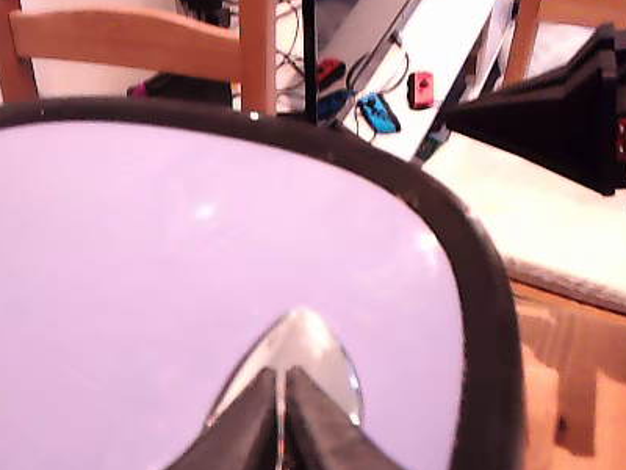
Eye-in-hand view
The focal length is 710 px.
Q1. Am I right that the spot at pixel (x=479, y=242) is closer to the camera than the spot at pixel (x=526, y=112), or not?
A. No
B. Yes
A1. B.

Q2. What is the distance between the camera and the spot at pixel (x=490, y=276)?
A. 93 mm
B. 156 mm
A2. B.

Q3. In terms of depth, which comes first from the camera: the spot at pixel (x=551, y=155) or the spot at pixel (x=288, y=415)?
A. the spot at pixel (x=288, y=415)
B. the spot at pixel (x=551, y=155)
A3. A.

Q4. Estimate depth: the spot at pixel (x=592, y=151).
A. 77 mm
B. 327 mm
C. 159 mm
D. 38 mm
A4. B.

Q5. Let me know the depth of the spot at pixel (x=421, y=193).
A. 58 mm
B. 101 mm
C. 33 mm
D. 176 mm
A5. D.

